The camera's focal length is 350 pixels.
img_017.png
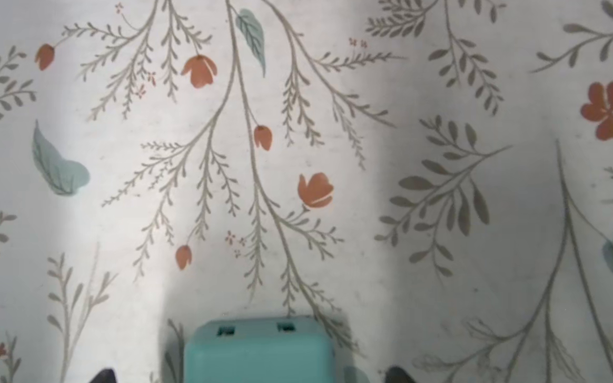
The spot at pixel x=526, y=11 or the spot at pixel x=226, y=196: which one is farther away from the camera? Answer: The spot at pixel x=526, y=11.
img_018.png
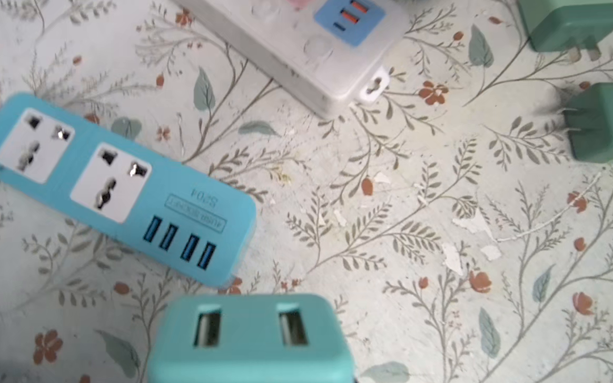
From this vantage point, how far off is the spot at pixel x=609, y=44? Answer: 28.7 cm.
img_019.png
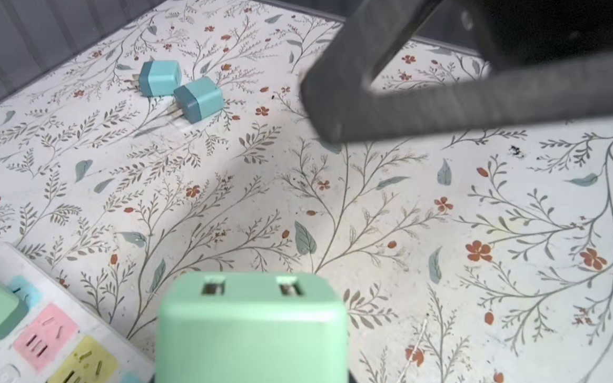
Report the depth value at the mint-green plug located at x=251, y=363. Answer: 7.1 cm.
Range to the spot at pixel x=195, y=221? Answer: 31.5 cm.
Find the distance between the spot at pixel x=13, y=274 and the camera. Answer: 24.4 cm.
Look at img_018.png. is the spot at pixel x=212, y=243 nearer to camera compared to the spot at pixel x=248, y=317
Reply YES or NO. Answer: NO.
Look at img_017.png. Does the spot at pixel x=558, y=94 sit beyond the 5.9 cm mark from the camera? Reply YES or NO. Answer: YES.
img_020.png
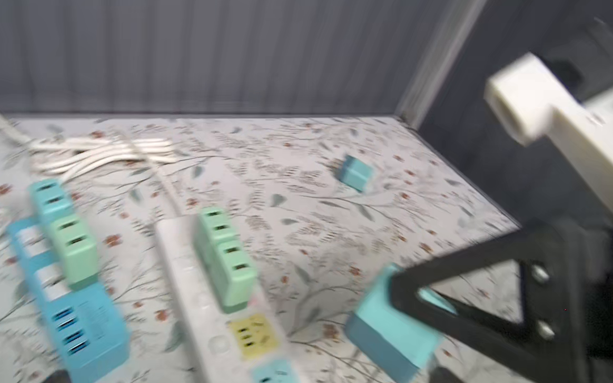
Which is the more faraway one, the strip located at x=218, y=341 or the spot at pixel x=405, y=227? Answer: The spot at pixel x=405, y=227.
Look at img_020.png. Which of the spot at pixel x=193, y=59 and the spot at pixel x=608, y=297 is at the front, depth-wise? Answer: The spot at pixel x=608, y=297.
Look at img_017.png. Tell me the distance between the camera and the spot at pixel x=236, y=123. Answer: 12.4 cm.
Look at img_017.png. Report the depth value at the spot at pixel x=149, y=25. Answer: 12.3 cm.
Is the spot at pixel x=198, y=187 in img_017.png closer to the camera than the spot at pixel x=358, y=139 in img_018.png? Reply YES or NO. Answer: YES.
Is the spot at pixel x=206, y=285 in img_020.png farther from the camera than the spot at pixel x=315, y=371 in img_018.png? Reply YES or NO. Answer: YES.
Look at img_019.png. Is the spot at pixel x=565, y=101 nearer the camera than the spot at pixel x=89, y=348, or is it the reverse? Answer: The spot at pixel x=565, y=101.
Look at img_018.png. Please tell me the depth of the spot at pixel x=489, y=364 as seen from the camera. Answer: 21.2 cm.
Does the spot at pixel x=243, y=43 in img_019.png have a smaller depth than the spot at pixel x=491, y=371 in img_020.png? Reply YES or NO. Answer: NO.
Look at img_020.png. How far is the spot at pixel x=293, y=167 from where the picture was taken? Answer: 56.5 cm.
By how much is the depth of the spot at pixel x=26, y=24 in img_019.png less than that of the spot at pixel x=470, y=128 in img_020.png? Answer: 33.3 cm.
